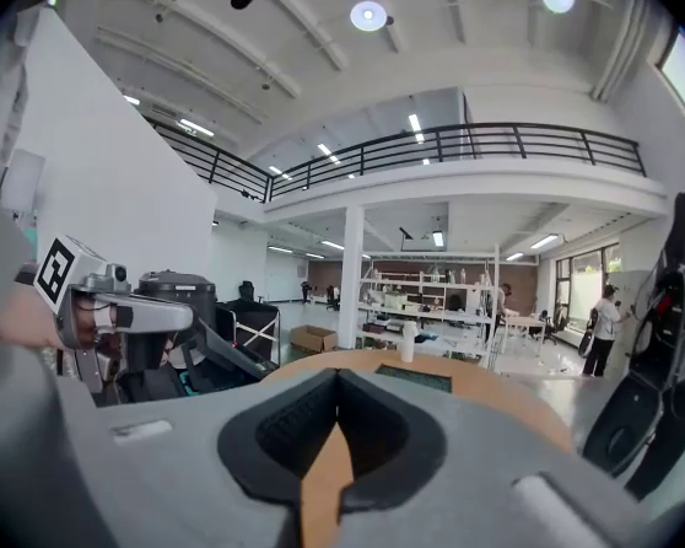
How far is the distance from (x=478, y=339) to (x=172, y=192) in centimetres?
420.0

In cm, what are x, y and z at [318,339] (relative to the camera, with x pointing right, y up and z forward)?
(-33.9, -93.9, 254.8)

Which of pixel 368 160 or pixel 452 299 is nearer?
pixel 368 160

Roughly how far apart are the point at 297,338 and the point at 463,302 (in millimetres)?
6619

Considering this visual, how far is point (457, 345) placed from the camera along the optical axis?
7.267 ft

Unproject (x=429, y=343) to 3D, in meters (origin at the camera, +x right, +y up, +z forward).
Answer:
(1.212, -0.970, 2.382)

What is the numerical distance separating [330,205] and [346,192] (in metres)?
0.361

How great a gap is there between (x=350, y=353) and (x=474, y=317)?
2075 millimetres

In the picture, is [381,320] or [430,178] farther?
[381,320]

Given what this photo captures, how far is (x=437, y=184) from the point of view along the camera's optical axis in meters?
2.249

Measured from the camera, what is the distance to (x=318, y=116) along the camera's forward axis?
3547mm

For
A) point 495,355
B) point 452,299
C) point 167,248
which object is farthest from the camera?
point 452,299

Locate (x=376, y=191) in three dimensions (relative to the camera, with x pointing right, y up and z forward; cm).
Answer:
(52.0, 126.9, 267.9)

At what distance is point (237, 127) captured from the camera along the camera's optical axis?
182.68 inches

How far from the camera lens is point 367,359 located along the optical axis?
2.802ft

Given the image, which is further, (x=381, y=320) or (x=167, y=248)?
(x=381, y=320)

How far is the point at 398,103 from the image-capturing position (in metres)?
3.662

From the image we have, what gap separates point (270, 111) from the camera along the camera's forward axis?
4.219 metres

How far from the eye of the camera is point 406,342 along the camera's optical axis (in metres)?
0.821

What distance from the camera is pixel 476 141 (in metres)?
2.277

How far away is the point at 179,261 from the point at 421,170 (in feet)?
10.209

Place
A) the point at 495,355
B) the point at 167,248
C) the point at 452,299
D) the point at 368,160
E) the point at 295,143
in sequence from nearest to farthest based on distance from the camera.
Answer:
the point at 167,248 < the point at 495,355 < the point at 368,160 < the point at 295,143 < the point at 452,299

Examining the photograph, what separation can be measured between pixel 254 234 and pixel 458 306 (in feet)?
25.130
